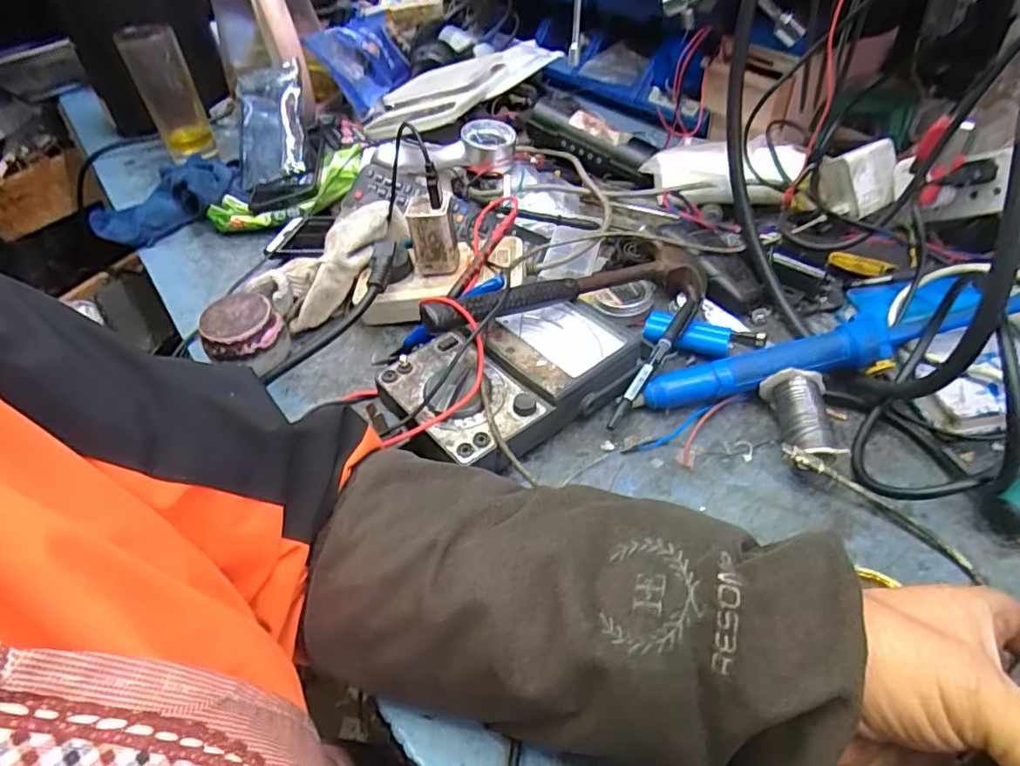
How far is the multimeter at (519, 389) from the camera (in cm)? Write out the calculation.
Edge pixels: (408, 447), (616, 324)
Physical size ≈ 18.0 cm
Apparent size = sqrt((616 - 408)^2 + (447 - 324)^2) = 242 px
Focal length ≈ 590 px
Distance from the camera = focal length * physical size / apparent size = 590 * 18.0 / 242 = 43.9 cm
